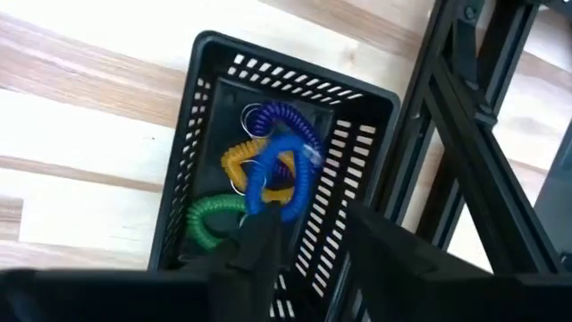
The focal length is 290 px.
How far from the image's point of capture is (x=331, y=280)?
0.596 ft

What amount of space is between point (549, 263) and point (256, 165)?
145 millimetres

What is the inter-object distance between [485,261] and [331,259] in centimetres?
19.9

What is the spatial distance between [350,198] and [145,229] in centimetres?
13.5

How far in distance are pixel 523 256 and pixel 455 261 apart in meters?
0.098

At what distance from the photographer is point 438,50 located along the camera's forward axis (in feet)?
0.661

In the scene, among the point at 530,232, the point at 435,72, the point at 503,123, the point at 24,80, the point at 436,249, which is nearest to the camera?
the point at 436,249

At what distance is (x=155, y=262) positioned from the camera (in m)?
0.140

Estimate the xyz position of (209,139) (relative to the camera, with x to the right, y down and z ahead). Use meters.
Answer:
(-0.049, -0.015, 0.187)

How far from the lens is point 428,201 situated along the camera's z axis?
0.796ft

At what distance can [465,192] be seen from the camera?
0.159m

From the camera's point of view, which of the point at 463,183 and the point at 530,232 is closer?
the point at 530,232

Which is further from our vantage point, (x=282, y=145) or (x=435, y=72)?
(x=435, y=72)

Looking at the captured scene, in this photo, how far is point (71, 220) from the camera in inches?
6.98

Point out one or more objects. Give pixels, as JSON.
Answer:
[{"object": "black basket", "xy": [201, 134]}]

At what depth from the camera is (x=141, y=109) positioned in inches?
6.86

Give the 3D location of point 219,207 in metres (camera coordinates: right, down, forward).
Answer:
(-0.043, 0.029, 0.187)

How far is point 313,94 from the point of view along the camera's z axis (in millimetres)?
179
